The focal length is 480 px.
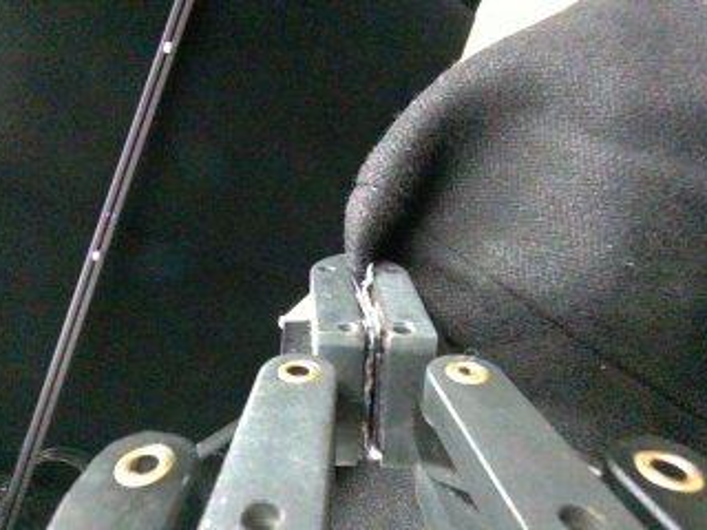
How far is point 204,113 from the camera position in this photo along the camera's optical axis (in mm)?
1221

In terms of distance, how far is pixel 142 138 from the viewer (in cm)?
113.9

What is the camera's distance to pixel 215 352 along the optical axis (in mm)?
1360

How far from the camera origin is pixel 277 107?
1304 mm

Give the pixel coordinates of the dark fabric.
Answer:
[597, 221]

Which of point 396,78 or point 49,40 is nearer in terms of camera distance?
point 49,40

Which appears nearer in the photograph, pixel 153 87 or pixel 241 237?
pixel 153 87

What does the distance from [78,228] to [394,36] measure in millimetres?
1027

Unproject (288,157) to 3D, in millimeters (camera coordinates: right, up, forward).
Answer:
(-186, 302, 1345)

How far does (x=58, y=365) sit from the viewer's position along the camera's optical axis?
1123mm

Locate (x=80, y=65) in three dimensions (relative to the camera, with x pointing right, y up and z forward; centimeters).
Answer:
(-64.1, 47.1, 107.1)

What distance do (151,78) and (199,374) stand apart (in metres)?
0.803

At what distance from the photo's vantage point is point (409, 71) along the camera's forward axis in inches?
57.50

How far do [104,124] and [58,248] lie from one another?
325 millimetres

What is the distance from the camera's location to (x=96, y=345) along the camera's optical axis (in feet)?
3.961

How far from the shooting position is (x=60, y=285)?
1.143 meters

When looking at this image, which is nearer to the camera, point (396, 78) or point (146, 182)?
point (146, 182)

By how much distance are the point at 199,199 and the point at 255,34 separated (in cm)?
45.9
